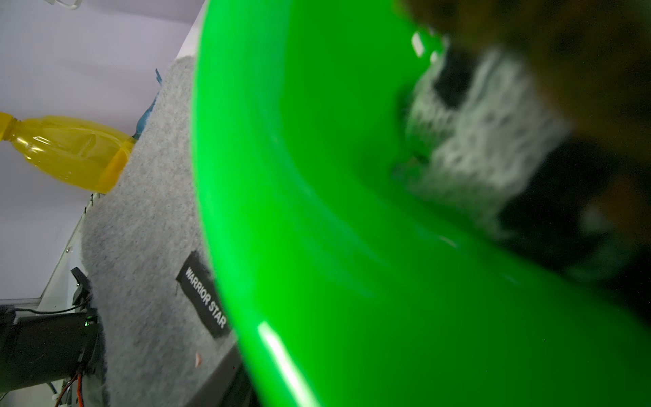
Q1. Which of these is closer to the viewer: the spot at column 122, row 216 or the spot at column 175, row 20?
A1. spot at column 122, row 216

Q2. Which of these is closer to the viewer: the spot at column 162, row 55 or the spot at column 265, row 379?
A2. spot at column 265, row 379

Q3. Which of these is closer to the viewer: the spot at column 91, row 19 or the spot at column 229, row 357?
A3. spot at column 229, row 357

